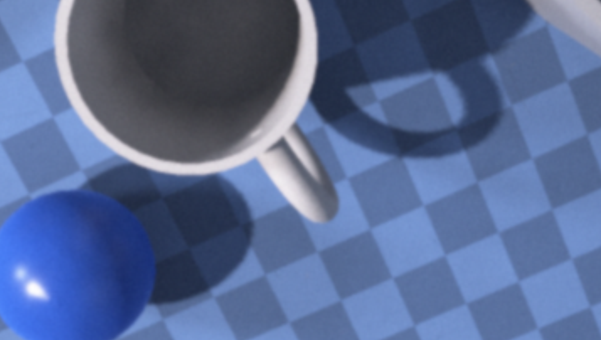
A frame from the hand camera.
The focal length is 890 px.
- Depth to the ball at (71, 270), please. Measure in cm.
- 28.4 cm
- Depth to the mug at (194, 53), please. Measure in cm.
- 31.8 cm
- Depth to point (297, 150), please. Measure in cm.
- 30.2 cm
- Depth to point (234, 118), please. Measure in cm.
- 29.5 cm
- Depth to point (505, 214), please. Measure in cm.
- 34.0 cm
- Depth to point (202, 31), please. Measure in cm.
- 31.6 cm
